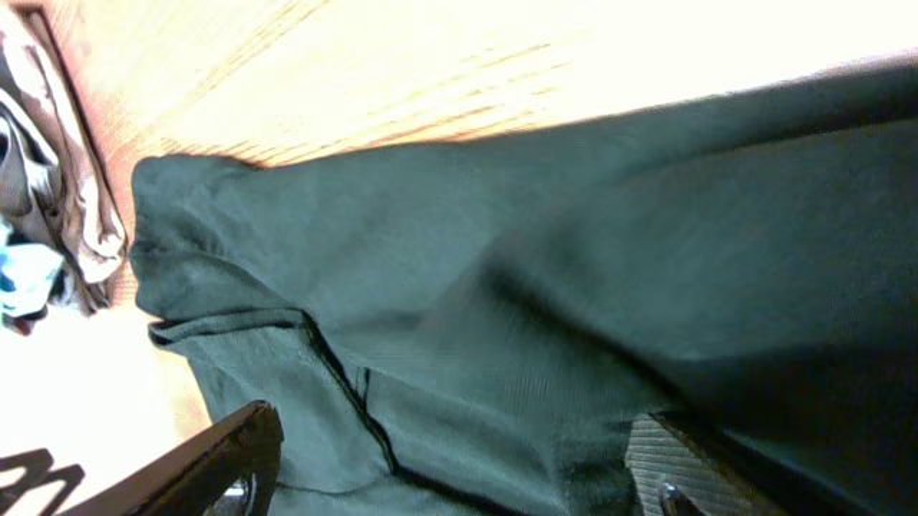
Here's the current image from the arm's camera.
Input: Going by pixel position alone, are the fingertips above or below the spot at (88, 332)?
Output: below
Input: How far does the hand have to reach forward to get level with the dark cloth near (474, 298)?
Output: 5.5 cm
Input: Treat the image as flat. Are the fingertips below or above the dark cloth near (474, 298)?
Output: below
